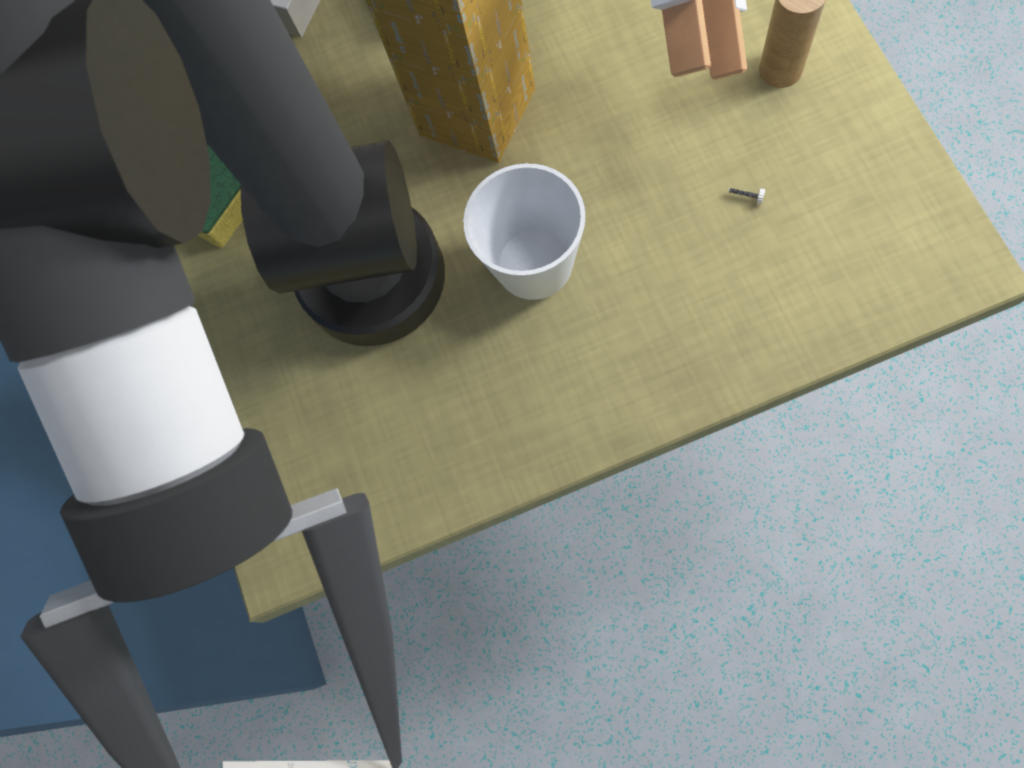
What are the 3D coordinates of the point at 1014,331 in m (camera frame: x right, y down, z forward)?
(0.719, -0.075, 1.288)

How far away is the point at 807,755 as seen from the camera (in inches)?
46.02

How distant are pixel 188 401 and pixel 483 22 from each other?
1.221 ft

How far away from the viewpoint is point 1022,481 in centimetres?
123.1

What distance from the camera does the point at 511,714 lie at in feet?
4.019

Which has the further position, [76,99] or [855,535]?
[855,535]

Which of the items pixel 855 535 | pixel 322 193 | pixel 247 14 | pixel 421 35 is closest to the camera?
pixel 247 14

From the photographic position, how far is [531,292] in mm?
663

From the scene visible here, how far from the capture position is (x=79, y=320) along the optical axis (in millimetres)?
299

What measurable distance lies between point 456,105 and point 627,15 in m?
0.190

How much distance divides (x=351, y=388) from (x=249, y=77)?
0.306 meters

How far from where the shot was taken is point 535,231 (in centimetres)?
69.8

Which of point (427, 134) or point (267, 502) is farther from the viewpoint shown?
point (427, 134)

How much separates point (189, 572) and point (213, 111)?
0.225 m

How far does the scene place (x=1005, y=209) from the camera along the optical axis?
1.340 metres

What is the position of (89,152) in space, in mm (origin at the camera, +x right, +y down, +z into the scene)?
(-129, -70, 274)

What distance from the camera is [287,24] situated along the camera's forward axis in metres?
0.766
